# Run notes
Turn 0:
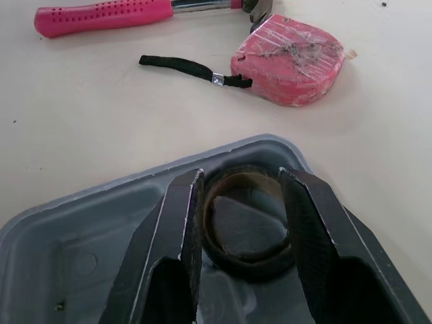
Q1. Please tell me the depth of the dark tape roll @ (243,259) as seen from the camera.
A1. 9.2 cm.

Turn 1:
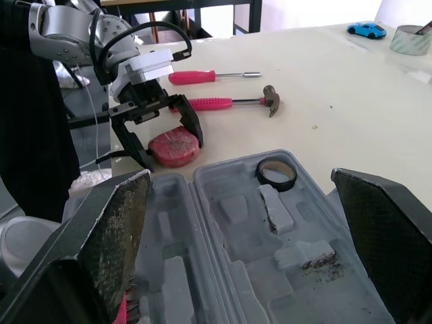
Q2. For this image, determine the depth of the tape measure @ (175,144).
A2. That's 32.6 cm.

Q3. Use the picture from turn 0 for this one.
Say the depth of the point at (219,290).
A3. That's 8.3 cm.

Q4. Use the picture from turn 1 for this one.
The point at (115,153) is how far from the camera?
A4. I'd estimate 32.4 cm.

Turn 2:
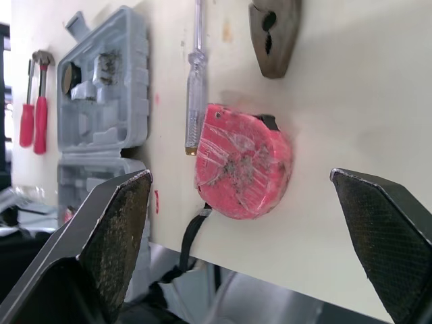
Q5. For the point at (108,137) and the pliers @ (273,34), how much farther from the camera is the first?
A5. The gap is 11.5 cm.

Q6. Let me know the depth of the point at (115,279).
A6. 6.6 cm or so.

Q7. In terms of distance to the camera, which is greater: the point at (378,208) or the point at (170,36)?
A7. The point at (170,36) is the more distant one.

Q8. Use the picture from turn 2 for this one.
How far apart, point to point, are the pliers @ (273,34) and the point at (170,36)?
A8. About 10.6 cm, straight-line.

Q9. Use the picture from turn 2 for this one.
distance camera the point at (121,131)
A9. Estimated at 23.7 cm.

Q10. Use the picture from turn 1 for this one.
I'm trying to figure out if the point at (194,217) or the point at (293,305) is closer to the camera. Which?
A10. The nearer one is the point at (293,305).

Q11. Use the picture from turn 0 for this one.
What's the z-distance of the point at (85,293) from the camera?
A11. About 9.4 cm from the camera.

